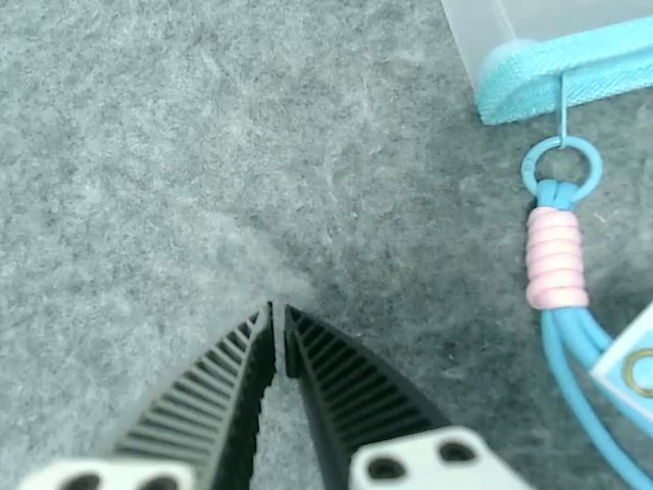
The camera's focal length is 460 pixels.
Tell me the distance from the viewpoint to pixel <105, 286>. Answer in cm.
approx. 15.4 centimetres
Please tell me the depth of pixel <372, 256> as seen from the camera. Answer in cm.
approx. 14.3 centimetres
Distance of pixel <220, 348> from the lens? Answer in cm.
approx. 11.2 centimetres
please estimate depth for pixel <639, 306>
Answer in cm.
approx. 12.9 centimetres
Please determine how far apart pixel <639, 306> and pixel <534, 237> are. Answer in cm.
approx. 3.4 centimetres
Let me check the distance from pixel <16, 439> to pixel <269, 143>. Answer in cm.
approx. 12.7 centimetres
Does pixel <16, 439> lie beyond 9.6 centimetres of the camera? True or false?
true
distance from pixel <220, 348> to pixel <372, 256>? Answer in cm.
approx. 5.5 centimetres
